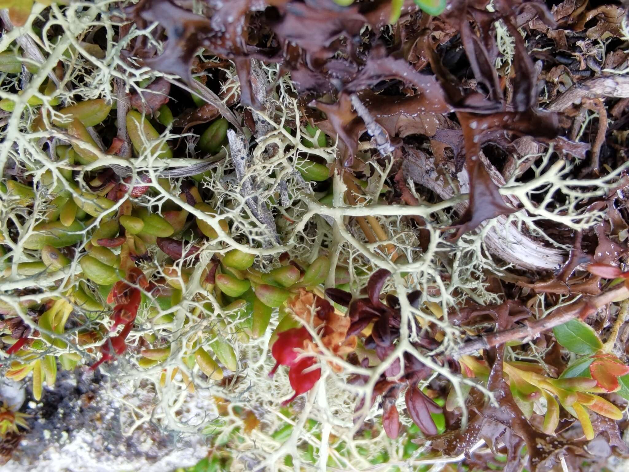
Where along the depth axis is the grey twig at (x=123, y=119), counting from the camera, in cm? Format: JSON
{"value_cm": 6.4}
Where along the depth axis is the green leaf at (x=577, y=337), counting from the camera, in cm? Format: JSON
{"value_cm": 7.0}
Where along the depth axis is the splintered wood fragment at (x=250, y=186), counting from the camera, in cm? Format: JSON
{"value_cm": 6.5}
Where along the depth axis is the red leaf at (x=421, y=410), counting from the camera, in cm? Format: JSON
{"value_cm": 6.4}
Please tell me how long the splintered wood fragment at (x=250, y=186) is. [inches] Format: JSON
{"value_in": 0.6}
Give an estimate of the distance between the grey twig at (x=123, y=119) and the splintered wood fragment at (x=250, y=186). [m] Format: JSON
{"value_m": 0.017}
